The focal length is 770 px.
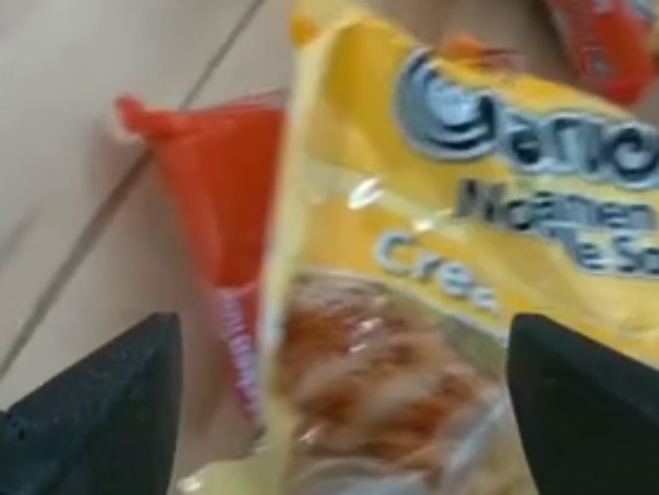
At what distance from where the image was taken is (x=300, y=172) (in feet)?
0.469

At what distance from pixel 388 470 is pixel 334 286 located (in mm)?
32

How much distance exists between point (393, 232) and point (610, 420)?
6.8cm

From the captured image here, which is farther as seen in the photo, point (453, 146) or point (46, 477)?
point (453, 146)

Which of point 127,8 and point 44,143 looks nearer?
point 44,143

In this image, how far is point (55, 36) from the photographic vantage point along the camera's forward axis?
0.597 ft

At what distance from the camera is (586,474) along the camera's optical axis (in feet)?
0.288

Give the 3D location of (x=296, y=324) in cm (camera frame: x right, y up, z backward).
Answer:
(-0.6, -1.3, -13.6)

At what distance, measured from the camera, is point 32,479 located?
0.061 metres

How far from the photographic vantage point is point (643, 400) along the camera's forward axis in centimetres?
8.0

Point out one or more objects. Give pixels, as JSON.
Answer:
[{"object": "yellow packet", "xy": [510, 301]}]

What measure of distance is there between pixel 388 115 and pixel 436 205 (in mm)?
20

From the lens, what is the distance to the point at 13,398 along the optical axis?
5.93 inches

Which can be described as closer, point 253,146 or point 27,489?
point 27,489

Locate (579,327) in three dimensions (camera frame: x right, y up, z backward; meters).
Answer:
(0.047, -0.015, -0.150)

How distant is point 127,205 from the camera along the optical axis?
0.585ft

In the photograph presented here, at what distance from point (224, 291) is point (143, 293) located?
0.075 feet

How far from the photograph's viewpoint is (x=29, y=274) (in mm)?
160
